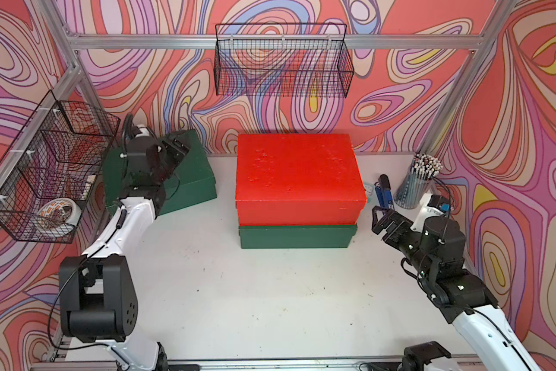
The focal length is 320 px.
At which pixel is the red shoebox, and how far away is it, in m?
(280, 180), 0.869 m
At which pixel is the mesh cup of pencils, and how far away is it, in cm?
(414, 190), 100.4 cm
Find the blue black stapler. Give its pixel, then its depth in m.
(383, 189), 1.076 m
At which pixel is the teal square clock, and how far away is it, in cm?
(370, 193), 107.9 cm
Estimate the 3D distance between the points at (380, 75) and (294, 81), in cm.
27.8
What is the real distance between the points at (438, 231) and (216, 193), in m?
0.710
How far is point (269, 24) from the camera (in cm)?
90.4
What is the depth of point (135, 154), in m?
0.646
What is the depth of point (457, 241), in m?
0.542
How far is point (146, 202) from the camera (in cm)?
61.7
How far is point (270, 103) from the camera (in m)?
1.101
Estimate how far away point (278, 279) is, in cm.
91.8
